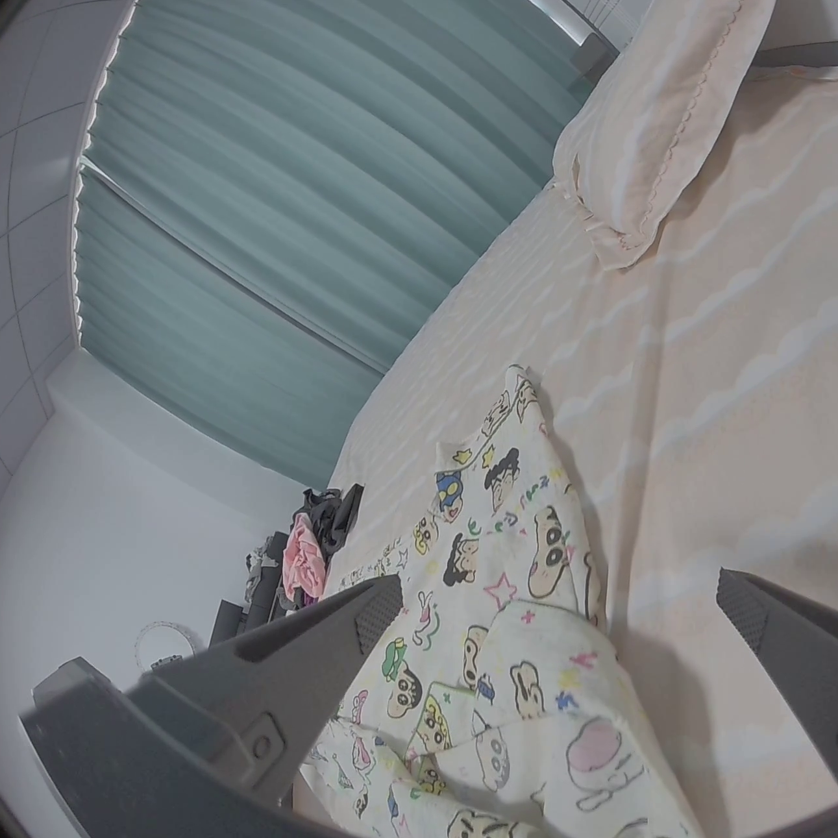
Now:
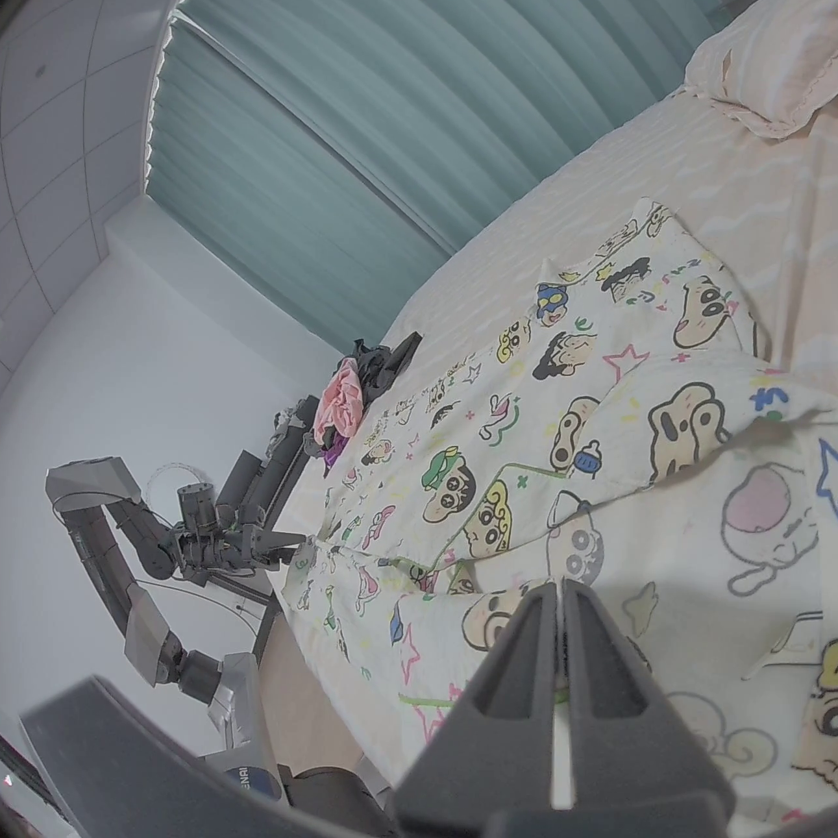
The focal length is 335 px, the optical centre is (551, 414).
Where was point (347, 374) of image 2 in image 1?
[302, 531]
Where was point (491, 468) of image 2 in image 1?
[427, 675]
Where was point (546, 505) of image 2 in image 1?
[468, 718]
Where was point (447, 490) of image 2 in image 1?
[400, 690]
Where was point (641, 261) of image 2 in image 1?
[513, 454]
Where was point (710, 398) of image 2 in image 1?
[536, 683]
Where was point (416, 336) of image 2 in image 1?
[358, 487]
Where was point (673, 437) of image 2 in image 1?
[525, 697]
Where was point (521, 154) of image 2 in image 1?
[426, 263]
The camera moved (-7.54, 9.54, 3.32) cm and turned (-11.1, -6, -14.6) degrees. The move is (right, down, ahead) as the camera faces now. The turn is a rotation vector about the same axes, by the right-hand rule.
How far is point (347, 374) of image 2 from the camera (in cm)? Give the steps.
Same point in image 1: (302, 531)
Lens distortion: too large to triangulate
Depth by eye: about 77.3 cm
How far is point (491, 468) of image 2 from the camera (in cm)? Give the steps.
Same point in image 1: (427, 675)
Lens distortion: too large to triangulate
Depth by eye: about 23.9 cm
